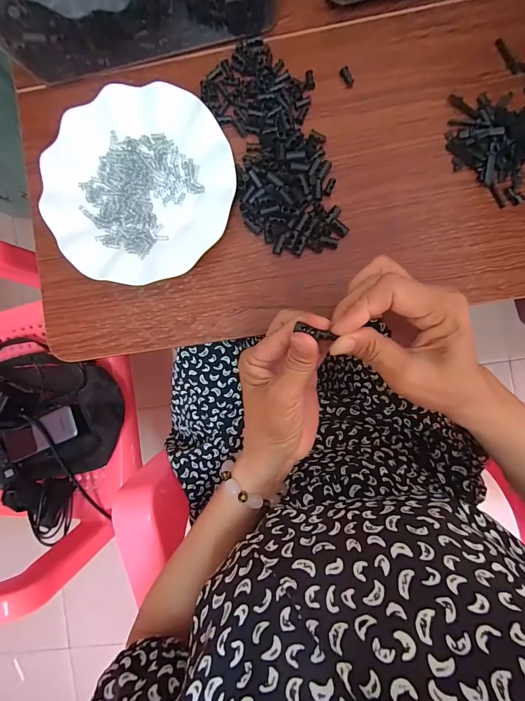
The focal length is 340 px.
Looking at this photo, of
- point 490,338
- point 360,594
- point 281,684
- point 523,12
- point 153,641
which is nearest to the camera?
point 281,684

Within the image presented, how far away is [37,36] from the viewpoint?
305mm

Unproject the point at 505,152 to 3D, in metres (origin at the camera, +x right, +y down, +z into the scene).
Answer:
(0.220, -0.179, 0.313)

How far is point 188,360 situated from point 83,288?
146 millimetres

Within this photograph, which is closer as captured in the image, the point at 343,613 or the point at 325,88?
the point at 343,613

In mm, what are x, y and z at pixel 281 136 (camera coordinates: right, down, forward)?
(18, -203, 327)

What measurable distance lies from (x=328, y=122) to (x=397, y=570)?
1.227 ft

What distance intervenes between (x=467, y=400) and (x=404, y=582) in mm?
123

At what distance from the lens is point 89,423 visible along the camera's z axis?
55.0 cm

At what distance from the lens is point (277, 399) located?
0.794 ft

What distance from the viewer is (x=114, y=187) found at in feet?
1.136

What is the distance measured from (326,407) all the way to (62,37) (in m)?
0.453

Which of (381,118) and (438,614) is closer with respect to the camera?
(438,614)

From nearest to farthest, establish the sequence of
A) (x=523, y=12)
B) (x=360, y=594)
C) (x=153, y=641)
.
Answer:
1. (x=360, y=594)
2. (x=153, y=641)
3. (x=523, y=12)

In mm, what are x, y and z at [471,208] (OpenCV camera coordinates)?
(200, -136, 329)

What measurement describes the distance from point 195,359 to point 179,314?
96mm

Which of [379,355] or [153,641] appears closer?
[379,355]

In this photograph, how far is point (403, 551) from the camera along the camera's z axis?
7.77 inches

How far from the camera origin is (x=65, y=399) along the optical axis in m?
0.613

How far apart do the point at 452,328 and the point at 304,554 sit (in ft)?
0.538

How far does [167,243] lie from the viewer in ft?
1.126

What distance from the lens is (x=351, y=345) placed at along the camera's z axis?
9.03 inches

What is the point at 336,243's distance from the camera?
0.332m
